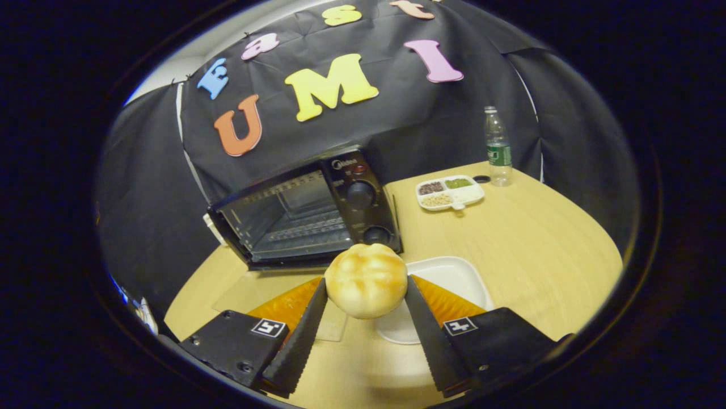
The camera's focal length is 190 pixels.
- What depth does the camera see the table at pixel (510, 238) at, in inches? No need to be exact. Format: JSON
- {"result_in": 9}
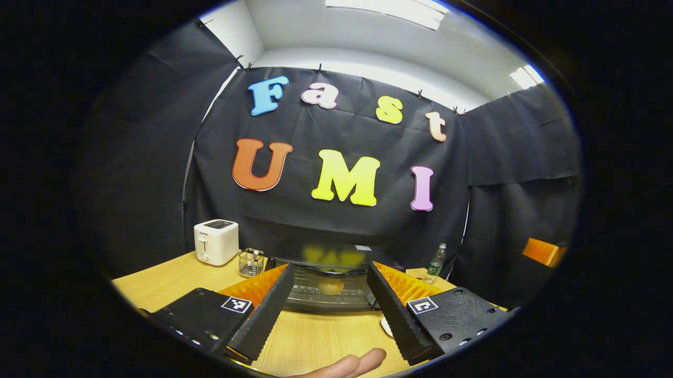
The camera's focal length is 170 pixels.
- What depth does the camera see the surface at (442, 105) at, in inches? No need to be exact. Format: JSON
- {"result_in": 39}
